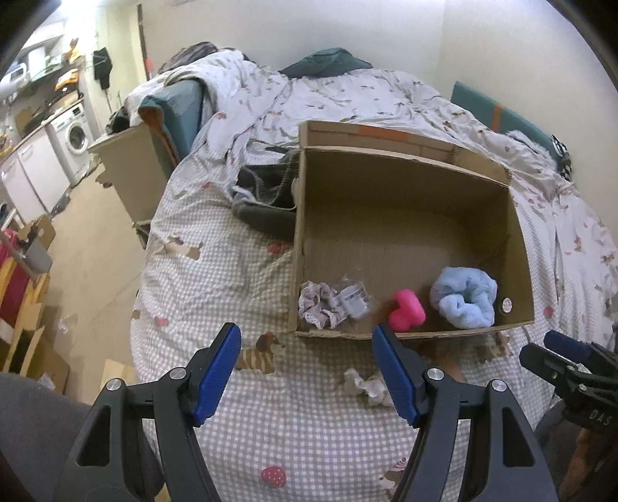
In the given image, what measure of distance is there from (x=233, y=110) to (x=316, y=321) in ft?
2.126

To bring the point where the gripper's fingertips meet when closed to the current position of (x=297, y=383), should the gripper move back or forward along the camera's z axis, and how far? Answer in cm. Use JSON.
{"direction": "forward", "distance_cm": 8.7}

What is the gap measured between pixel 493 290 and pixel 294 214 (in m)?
0.278

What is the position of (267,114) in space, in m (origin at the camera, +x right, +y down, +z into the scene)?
(-0.132, -0.504, 0.688)

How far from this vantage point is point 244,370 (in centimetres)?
22.4

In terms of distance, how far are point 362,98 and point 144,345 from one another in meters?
1.169

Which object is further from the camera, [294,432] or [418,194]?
[418,194]

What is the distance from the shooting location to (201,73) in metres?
0.453

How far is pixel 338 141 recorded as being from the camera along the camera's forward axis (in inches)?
14.48

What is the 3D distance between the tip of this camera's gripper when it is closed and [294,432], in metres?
0.125

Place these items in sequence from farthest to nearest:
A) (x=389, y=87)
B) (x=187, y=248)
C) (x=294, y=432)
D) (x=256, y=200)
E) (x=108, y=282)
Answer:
(x=389, y=87), (x=108, y=282), (x=256, y=200), (x=187, y=248), (x=294, y=432)

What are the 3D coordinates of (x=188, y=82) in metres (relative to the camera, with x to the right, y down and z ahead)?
(-0.303, -0.466, 0.425)

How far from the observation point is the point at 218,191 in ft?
1.236

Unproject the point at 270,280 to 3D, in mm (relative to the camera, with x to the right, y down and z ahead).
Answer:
(-45, 23, 298)

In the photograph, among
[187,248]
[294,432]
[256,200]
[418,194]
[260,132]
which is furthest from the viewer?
[260,132]

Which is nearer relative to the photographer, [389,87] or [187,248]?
[187,248]

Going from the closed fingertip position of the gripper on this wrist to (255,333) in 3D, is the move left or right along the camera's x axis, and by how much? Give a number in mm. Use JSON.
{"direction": "left", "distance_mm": 54}

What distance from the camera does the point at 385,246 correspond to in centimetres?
29.9

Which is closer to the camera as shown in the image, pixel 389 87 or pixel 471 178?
pixel 471 178

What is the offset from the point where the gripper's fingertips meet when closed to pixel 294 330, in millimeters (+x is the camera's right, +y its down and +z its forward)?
(-9, 16, 44)

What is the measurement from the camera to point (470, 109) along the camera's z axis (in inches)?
37.05

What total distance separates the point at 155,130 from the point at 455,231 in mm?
584

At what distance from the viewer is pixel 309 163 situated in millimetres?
241

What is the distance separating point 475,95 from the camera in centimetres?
86.8

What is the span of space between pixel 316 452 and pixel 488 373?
21.7 centimetres

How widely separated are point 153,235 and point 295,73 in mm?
1278

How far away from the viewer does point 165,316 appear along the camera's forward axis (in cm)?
26.4
